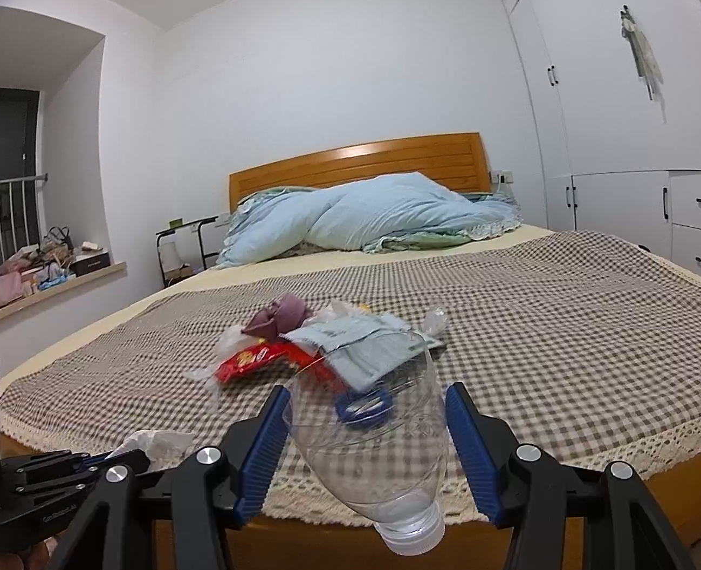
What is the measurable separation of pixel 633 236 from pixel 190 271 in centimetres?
261.2

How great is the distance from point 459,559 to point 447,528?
0.173ft

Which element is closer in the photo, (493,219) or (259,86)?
(493,219)

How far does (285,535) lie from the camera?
0.199 metres

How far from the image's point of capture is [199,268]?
2176mm

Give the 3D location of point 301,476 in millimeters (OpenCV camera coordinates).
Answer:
(-39, 144, 220)

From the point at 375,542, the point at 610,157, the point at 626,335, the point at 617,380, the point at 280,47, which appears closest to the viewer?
the point at 375,542

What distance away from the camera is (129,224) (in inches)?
75.75

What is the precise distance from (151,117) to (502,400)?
300.2 cm

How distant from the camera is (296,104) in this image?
6.986ft

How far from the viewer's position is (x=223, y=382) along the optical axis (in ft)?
1.226

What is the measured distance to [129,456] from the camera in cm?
17.4

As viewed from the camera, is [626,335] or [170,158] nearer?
[626,335]

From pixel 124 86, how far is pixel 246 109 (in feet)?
3.546

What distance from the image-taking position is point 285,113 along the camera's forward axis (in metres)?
2.153

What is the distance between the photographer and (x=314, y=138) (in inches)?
85.24

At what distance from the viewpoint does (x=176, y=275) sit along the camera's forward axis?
2.106 metres

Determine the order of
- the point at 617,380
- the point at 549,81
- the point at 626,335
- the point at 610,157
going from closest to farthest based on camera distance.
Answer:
the point at 617,380 → the point at 626,335 → the point at 610,157 → the point at 549,81

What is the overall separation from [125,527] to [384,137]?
2.320 meters

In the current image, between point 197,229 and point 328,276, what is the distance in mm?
1573

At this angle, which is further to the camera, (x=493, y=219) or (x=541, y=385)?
(x=493, y=219)

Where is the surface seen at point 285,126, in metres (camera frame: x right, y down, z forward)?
(-0.477, -1.141, 2.174)

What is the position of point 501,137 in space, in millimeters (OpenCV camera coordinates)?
(1021, -1034, 1969)
